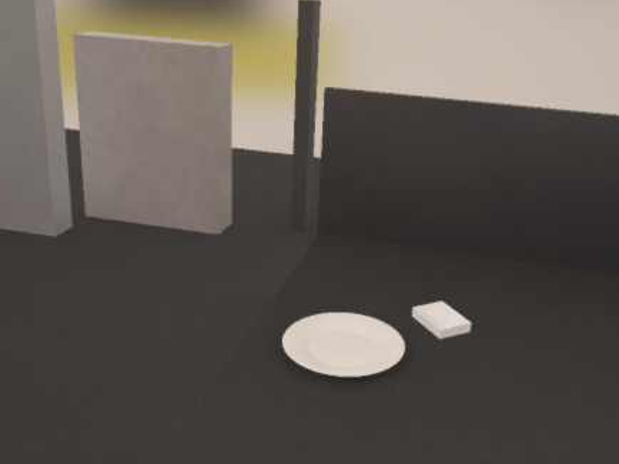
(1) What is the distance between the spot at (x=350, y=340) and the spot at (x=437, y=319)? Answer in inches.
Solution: 7.0
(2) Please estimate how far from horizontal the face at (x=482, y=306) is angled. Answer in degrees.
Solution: 0
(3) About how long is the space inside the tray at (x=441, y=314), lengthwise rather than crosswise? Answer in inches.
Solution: 3.1
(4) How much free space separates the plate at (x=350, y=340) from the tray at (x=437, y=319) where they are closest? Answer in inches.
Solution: 2.8
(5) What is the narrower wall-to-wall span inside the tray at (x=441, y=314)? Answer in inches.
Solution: 2.2
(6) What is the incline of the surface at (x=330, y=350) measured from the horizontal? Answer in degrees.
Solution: 0
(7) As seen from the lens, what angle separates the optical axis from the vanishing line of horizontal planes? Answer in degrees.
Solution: 21
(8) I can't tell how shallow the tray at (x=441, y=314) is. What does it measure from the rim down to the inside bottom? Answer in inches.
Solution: 0.5
